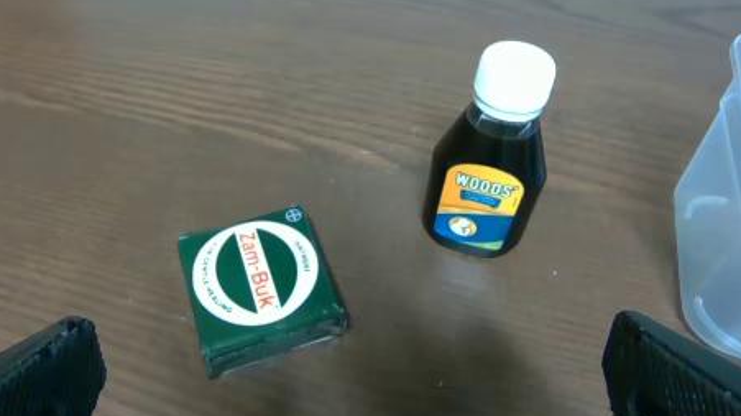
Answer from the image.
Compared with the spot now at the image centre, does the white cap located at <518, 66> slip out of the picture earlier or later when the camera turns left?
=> Earlier.
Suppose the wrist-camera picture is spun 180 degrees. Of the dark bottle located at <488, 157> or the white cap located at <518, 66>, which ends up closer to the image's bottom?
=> The white cap.
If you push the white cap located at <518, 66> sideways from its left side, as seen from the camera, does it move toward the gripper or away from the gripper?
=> Away from the gripper.
